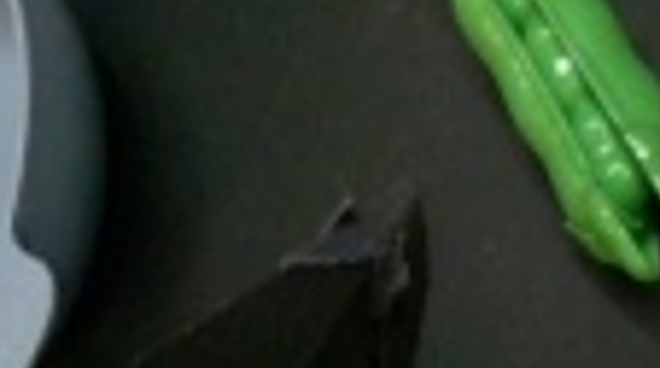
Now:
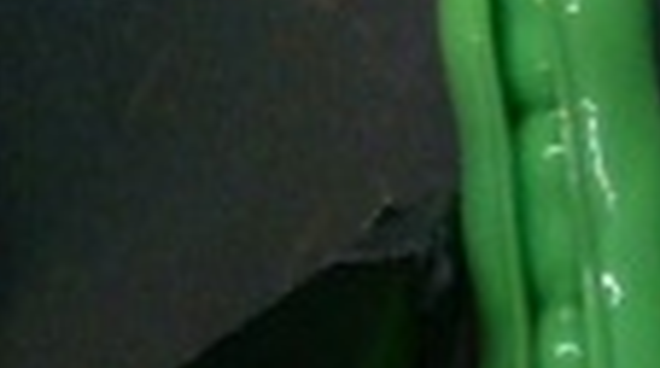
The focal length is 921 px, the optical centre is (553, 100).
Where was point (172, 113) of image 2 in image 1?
[304, 96]
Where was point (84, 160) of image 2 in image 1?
[251, 136]
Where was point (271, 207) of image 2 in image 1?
[369, 138]
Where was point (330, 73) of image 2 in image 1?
[400, 51]
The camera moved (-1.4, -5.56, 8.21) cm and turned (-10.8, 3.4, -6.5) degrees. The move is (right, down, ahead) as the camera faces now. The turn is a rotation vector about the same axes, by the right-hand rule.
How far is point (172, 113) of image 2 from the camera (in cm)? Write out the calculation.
Match in image 1: (304, 96)
Lens distortion: small
Without the rotation = (304, 96) rotated by (10.8, -3.4, 6.5) degrees = (250, -114)
Parallax in y = -114 - 113 = -227 px
Pixels from centre = -114 - 100 = -214 px
Depth = (focal length × move down - pixels from centre × move ahead) / parallax = (921 × (-5.56) - (-214) × 8.21) / (-227) = (-5120.76 - (-1756.94)) / (-227) = -3363.82 / (-227) = 14.8 cm
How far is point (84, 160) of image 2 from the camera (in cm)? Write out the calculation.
Match in image 1: (251, 136)
Lens distortion: small, but non-square pixels can throw off triangulation
Estimated depth ≈ 15.4 cm
